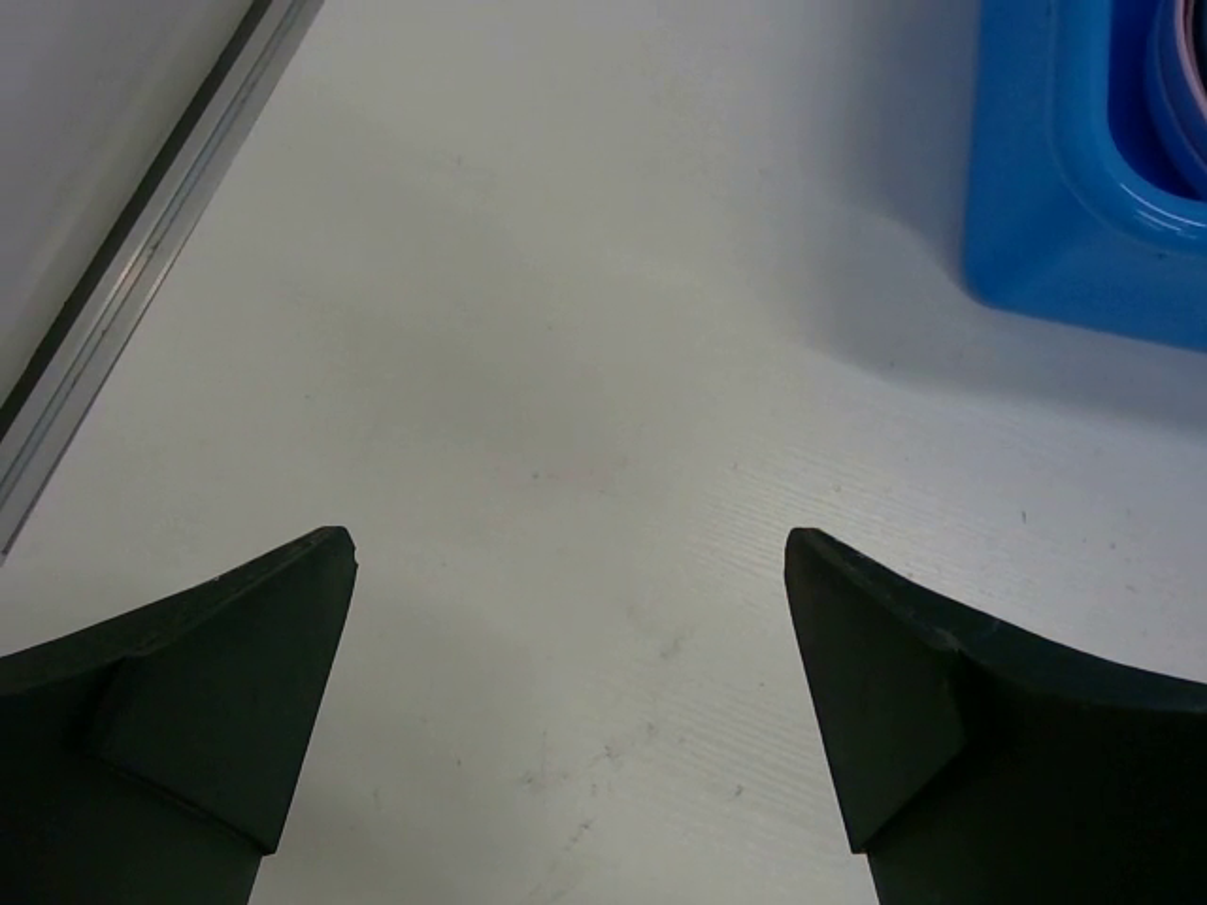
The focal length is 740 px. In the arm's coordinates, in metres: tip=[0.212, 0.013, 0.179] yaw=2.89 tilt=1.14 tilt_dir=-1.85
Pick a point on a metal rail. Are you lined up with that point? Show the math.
Metal rail: pixel (132, 264)
Spot straight below the gripper: (577, 600)
Offset right in the image ≈ -0.224 m
Offset up in the image ≈ 0.168 m
Image right, in the arm's axes = (cos(yaw), sin(yaw)) = (cos(2.89), sin(2.89)) = (-0.969, 0.249)
Image up, in the arm's axes = (-sin(yaw), cos(yaw)) = (-0.249, -0.969)
Move = offset right * image right + offset up * image up = -0.224 * (-0.969, 0.249) + 0.168 * (-0.249, -0.969) = (0.175, -0.219) m
Goal = tip + move = (0.212, 0.013) + (0.175, -0.219) = (0.387, -0.206) m
Distance to move = sqrt(0.175^2 + (-0.219)^2) = 0.280 m
Lined up (within 0.02 m)? 0.280 >= 0.02, so no
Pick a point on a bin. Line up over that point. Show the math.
Bin: pixel (1057, 189)
Spot straight below the gripper: (577, 600)
Offset right in the image ≈ 0.174 m
Offset up in the image ≈ 0.139 m
Image right, in the arm's axes = (cos(yaw), sin(yaw)) = (cos(2.89), sin(2.89)) = (-0.969, 0.249)
Image up, in the arm's axes = (-sin(yaw), cos(yaw)) = (-0.249, -0.969)
Move = offset right * image right + offset up * image up = 0.174 * (-0.969, 0.249) + 0.139 * (-0.249, -0.969) = (-0.203, -0.091) m
Goal = tip + move = (0.212, 0.013) + (-0.203, -0.091) = (0.009, -0.078) m
Distance to move = sqrt((-0.203)^2 + (-0.091)^2) = 0.222 m
Lined up to begin with (within 0.02 m)? 0.222 >= 0.02, so no
